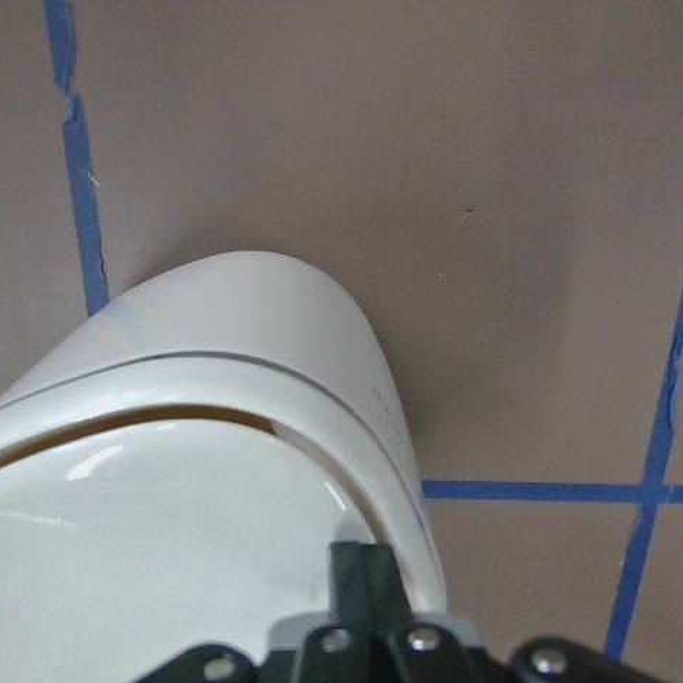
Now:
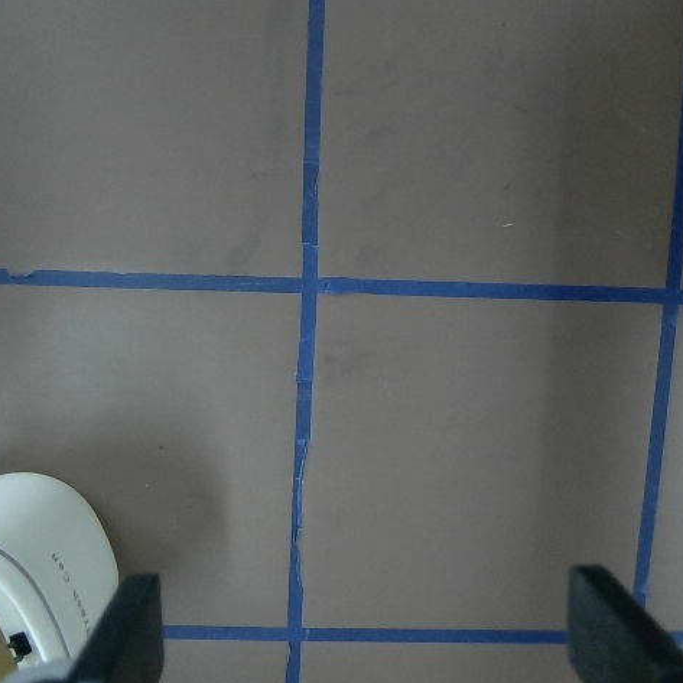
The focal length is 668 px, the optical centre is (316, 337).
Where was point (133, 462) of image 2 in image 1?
[421, 236]
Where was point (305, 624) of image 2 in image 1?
[669, 479]
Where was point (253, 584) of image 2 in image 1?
[597, 423]
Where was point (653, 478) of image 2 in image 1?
out of view
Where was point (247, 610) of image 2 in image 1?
[583, 460]
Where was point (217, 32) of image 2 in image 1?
out of view
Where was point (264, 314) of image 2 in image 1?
out of view
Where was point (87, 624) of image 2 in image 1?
[417, 500]
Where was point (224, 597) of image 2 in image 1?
[550, 442]
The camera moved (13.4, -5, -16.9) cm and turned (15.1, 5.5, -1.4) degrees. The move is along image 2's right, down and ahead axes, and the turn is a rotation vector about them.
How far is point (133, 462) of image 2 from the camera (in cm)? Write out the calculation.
Match in image 1: (421, 236)
Lens distortion: small
Corrected for the turn = (421, 236) rotated by (-15.1, -5.5, 1.4) degrees = (356, 415)
Disparity in x = 356 - 133 = 223 px
Pixels from centre = 356 - 316 = 40 px
Depth = (focal length · move right - pixels from centre · move ahead) / disparity = (668 · 13.4 - 40 · (-16.9)) / 223 = (8951.2 - (-676)) / 223 = 9627.2 / 223 = 43.2 cm
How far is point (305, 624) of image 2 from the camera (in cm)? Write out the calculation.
Match in image 1: (669, 479)
Lens distortion: small
Corrected for the turn = (669, 479) rotated by (-15.1, -5.5, 1.4) degrees = (614, 676)
Disparity in x = 614 - 305 = 309 px
Pixels from centre = 614 - 316 = 298 px
Depth = (focal length · move right - pixels from centre · move ahead) / disparity = (668 · 13.4 - 298 · (-16.9)) / 309 = (8951.2 - (-5036.2)) / 309 = 13987.4 / 309 = 45.3 cm
